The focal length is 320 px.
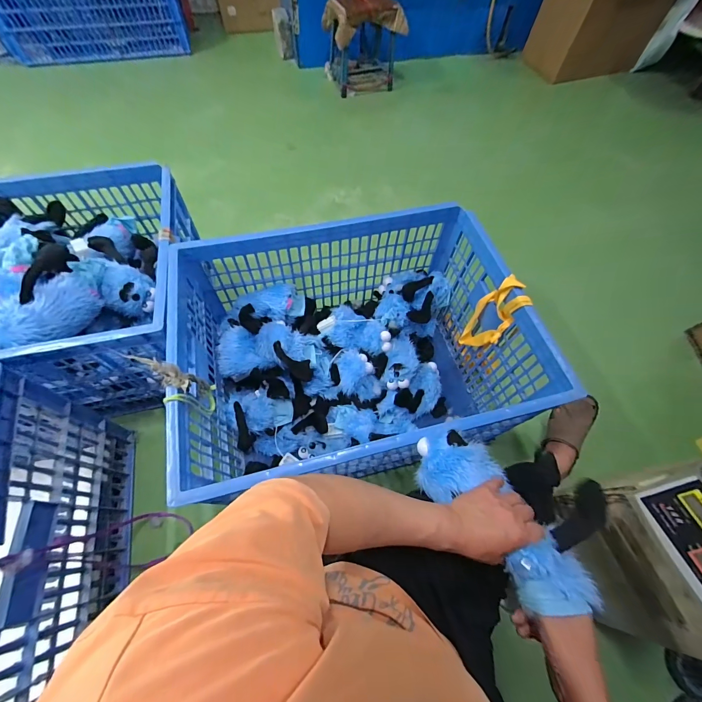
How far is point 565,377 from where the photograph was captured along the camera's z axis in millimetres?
679

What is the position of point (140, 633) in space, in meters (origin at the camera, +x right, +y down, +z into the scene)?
(-0.101, 0.135, 0.154)

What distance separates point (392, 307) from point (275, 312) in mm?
386

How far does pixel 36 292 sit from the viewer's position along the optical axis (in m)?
0.74

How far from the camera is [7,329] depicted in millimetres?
682

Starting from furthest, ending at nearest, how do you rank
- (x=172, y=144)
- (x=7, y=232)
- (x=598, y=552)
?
(x=172, y=144), (x=7, y=232), (x=598, y=552)

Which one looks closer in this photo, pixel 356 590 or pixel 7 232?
pixel 356 590

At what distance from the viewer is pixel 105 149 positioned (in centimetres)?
172.8

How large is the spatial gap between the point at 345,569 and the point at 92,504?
71.4 cm

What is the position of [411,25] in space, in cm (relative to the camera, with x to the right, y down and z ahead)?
(34.4, -184.0, 182.3)

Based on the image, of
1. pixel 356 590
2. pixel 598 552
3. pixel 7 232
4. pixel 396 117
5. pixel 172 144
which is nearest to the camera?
pixel 356 590

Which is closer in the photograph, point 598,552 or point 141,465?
point 598,552

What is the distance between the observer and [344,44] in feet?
5.74

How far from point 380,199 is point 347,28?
3.355 feet

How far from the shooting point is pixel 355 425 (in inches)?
37.46

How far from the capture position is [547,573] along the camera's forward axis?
0.42 meters

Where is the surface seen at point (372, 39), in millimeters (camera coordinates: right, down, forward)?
(125, -1811, 1870)

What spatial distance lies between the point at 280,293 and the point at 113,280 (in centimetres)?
45.1

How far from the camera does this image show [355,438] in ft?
3.07

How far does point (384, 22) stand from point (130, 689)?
8.231 ft

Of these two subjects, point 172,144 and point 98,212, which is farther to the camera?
point 172,144

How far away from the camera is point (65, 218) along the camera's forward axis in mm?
1014

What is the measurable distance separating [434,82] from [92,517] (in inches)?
107.51
